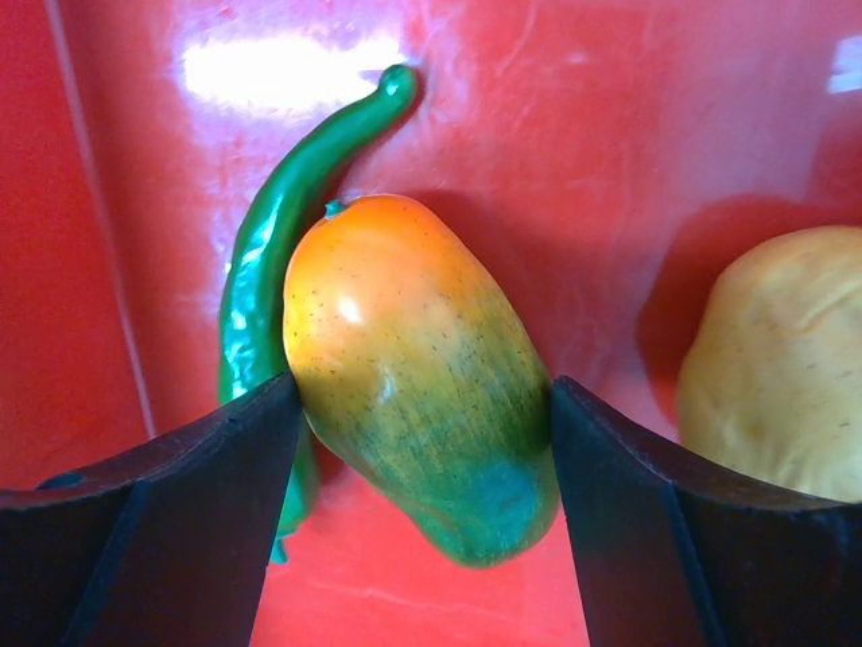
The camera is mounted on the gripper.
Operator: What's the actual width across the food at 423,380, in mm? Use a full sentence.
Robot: The width across the food at 423,380 works out to 59 millimeters.
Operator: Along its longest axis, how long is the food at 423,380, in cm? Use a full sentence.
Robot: Taking its longest dimension, the food at 423,380 measures about 9.8 centimeters.
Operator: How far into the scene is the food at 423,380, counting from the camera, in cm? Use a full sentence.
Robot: The camera is separated from the food at 423,380 by 12.4 centimeters.
